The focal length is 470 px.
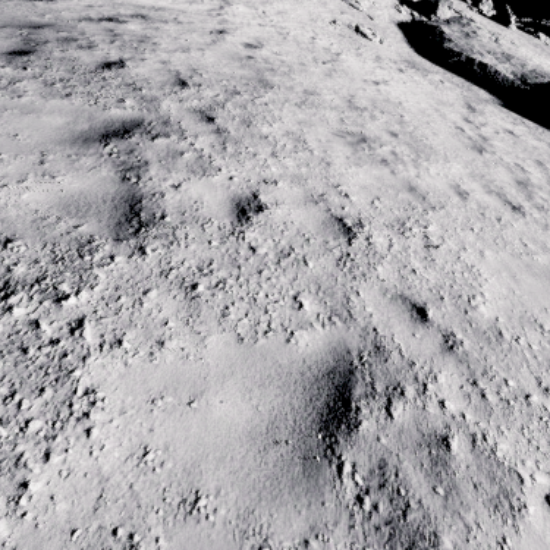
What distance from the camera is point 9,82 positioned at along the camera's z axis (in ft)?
19.5

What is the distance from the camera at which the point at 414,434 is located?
317 cm

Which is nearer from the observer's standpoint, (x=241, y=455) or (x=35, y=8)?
(x=241, y=455)

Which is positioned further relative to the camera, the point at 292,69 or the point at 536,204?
the point at 292,69

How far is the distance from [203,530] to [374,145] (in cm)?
680

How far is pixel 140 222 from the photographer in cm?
433

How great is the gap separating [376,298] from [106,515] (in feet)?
8.52

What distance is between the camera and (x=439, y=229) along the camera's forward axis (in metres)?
5.80

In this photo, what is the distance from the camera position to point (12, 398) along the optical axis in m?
2.84

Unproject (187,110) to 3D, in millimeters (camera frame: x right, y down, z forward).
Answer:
(-1225, -2355, 6604)

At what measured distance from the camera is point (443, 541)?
267 centimetres

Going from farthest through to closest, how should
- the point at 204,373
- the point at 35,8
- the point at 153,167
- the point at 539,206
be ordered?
the point at 35,8 > the point at 539,206 > the point at 153,167 > the point at 204,373

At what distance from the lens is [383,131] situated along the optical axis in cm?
892

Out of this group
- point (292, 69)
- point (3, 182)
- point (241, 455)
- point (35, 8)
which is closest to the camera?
point (241, 455)

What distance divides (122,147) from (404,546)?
460 cm

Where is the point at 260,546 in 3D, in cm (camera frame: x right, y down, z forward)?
(-5, 131, 250)

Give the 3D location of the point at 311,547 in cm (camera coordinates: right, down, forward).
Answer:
(20, 135, 254)

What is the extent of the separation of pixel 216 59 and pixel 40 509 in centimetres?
887

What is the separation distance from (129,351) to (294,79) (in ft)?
28.0

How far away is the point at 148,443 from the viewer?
279 cm

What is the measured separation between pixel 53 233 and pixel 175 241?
924 millimetres

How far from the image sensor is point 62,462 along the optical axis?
8.63 feet

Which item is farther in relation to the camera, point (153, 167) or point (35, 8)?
point (35, 8)
